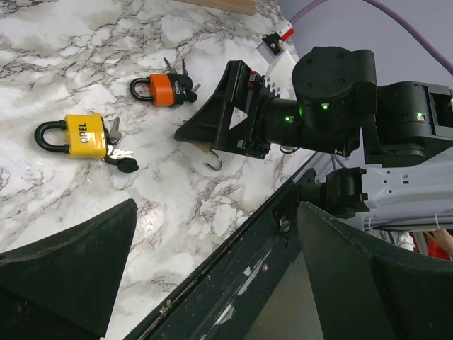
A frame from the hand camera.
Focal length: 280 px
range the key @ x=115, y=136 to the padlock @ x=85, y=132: 4.9 cm
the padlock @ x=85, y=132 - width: 4.5 cm
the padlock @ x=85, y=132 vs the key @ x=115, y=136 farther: the key
